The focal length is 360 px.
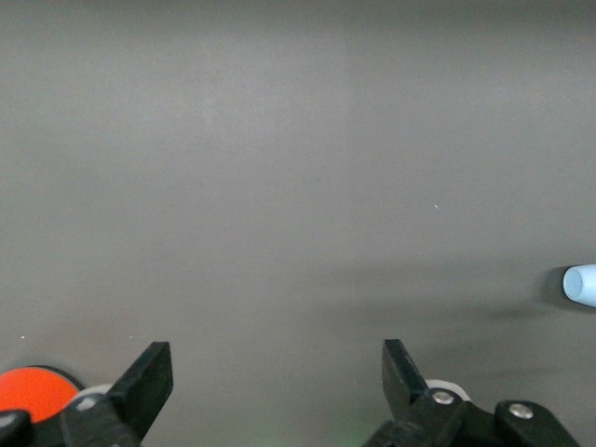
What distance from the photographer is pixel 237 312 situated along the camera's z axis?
595mm

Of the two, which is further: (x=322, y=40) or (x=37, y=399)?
(x=37, y=399)

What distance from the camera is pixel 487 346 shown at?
0.603 metres

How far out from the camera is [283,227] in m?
0.573

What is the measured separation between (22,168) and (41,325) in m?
0.260

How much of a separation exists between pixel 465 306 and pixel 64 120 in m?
0.701

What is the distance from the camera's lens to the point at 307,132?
55.1 centimetres

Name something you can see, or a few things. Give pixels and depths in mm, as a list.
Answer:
- cup (582, 284): 542 mm

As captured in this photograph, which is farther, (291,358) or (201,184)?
(291,358)

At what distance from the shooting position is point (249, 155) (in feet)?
1.825

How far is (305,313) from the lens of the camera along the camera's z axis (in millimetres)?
595

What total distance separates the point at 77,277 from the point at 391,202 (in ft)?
1.715

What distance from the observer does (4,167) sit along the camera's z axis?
0.560 meters

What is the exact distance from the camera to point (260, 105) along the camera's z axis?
0.545 m

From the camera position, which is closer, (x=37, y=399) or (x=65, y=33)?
(x=65, y=33)

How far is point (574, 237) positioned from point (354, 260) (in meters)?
0.355

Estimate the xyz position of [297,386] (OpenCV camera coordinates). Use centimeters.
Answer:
(-0.6, 27.1, 61.5)

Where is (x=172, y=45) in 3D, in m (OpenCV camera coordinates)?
(-0.190, -0.271, 0.532)
